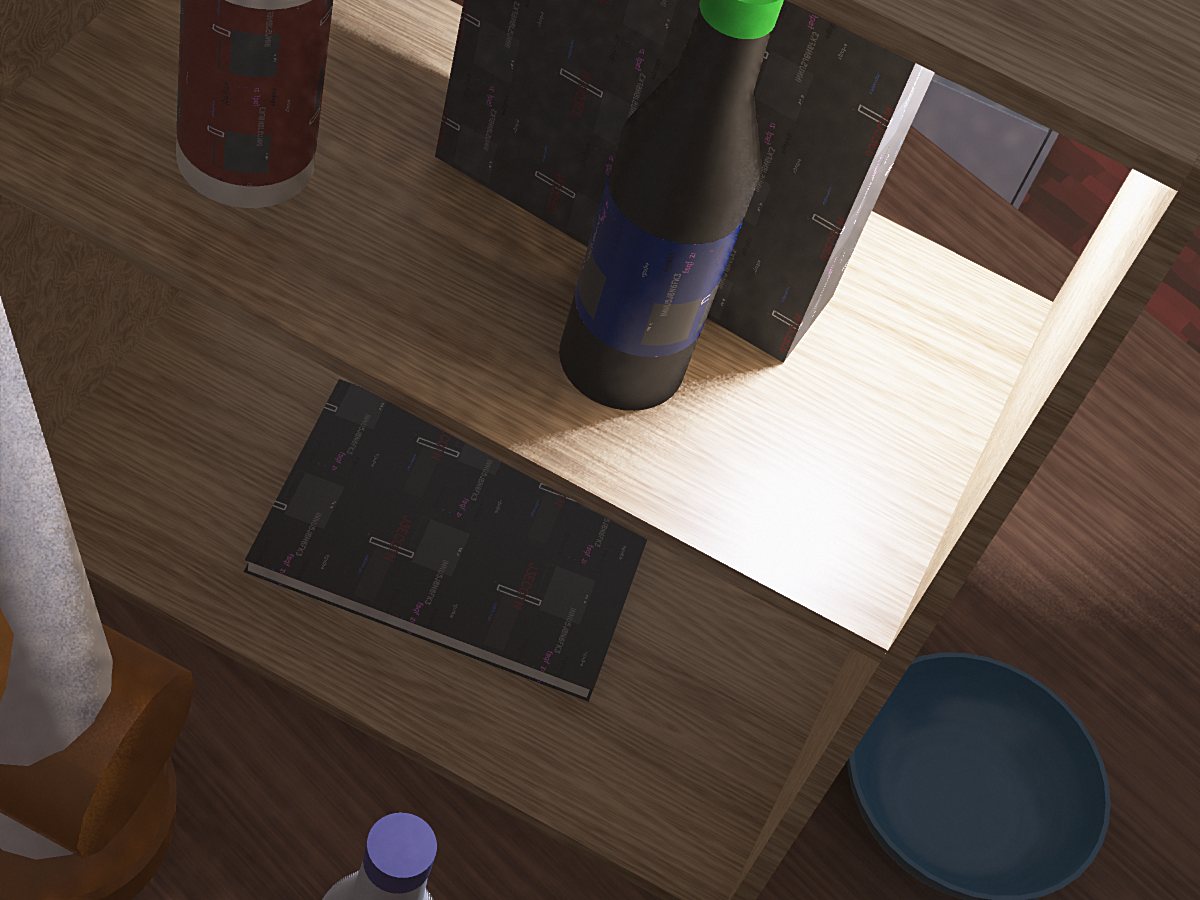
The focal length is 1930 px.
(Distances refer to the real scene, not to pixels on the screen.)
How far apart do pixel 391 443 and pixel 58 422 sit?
20.2 centimetres

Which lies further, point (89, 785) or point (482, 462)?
point (482, 462)

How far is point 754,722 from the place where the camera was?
115.3 centimetres

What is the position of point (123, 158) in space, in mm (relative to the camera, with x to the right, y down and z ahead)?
(-226, -138, 914)

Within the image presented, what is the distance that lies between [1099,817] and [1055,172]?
5.909ft

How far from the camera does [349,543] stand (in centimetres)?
115.3

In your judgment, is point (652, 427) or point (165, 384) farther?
point (165, 384)

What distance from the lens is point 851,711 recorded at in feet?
2.882

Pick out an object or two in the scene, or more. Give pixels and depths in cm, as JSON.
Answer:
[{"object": "bottle", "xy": [670, 214], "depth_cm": 78.1}, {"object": "book", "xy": [447, 545], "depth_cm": 116.6}]

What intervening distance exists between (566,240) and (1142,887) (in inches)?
21.34

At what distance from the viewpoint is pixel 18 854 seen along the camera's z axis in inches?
39.05

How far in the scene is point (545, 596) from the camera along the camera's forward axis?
1.159m

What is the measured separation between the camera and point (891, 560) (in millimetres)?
865

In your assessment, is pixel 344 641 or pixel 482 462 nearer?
pixel 344 641

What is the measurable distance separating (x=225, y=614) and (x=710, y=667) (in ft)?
0.956

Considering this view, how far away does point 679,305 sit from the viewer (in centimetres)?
82.8

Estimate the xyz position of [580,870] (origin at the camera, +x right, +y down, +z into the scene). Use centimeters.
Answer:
(-1.1, 23.7, 108.7)

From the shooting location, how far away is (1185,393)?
140.0cm
